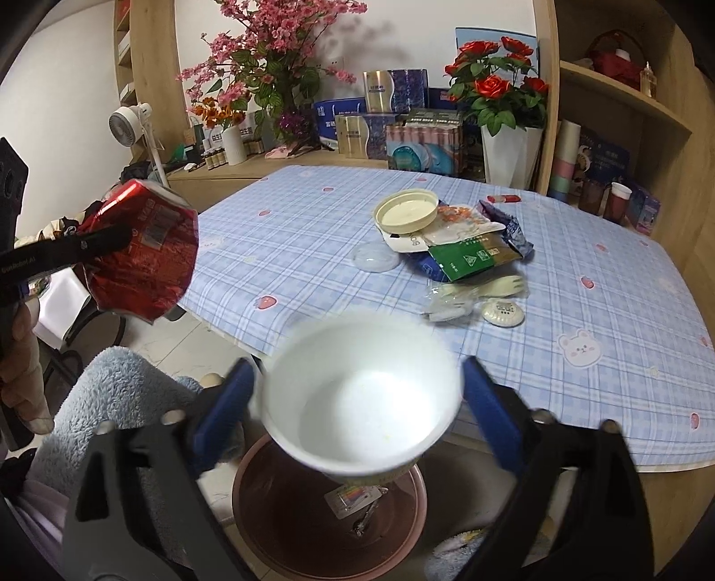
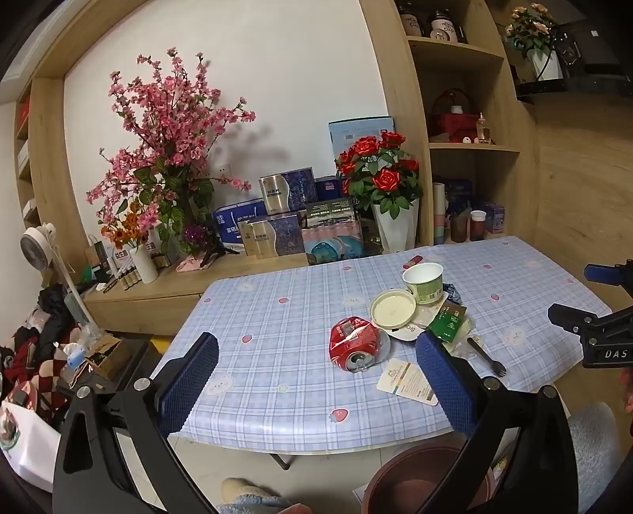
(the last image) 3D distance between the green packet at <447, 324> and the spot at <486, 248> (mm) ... 505
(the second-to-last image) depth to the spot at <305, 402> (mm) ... 121
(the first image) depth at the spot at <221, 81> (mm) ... 798
